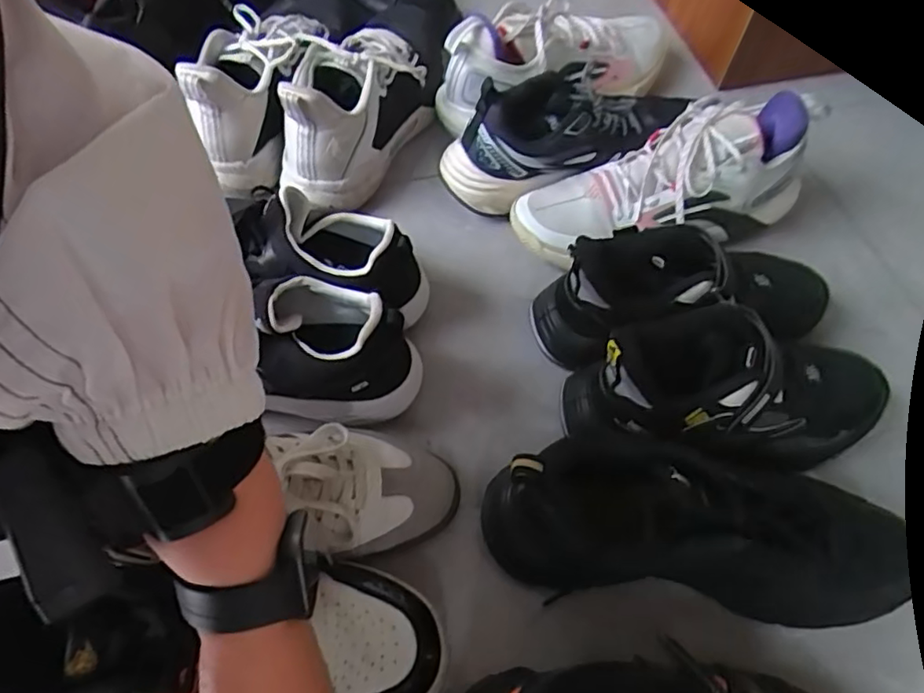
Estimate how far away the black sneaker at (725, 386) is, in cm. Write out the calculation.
Edges: (567, 377), (875, 424)
Actual span parallel to the image plane ≈ 24.8 cm
Span in the image = √((875 − 567)² + (424 − 377)²) = 312 px
Focal length ≈ 620 px
Distance from the camera = focal length × actual span / span in the image = 620 × 24.8 / 312 = 49.3 cm
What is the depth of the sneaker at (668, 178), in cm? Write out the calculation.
Edges: (509, 223), (827, 110)
Actual span parallel to the image plane ≈ 32.2 cm
Span in the image = √((827 − 509)² + (223 − 110)²) = 337 px
Distance from the camera = focal length × actual span / span in the image = 620 × 32.2 / 337 = 59.2 cm
